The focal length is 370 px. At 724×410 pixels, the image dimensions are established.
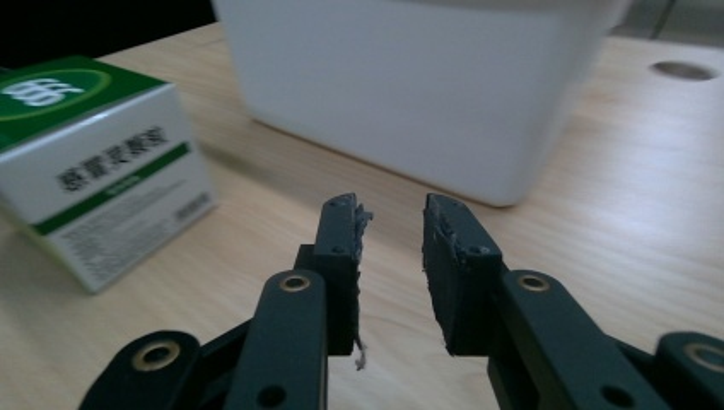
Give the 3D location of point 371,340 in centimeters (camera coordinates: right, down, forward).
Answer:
(0.4, 5.4, 14.8)

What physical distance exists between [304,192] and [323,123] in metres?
0.050

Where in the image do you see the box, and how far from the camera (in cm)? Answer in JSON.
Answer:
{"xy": [103, 161], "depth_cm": 15.4}

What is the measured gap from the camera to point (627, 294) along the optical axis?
160mm

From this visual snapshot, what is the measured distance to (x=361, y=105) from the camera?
0.214 meters

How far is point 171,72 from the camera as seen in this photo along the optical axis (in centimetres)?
38.7

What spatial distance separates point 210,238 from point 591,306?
0.601 feet

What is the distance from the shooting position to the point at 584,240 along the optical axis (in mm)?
186

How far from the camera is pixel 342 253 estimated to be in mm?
75

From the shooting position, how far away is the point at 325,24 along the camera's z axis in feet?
0.643

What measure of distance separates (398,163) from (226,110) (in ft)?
0.566

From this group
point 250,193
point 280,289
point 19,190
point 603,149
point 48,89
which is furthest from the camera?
point 603,149

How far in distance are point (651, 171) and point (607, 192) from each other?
4.2cm

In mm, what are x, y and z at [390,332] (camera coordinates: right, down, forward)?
(12, 52, 151)

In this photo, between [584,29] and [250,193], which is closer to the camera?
[584,29]

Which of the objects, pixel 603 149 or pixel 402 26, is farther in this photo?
pixel 603 149

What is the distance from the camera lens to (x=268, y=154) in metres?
0.258

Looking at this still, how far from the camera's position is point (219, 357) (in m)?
0.064
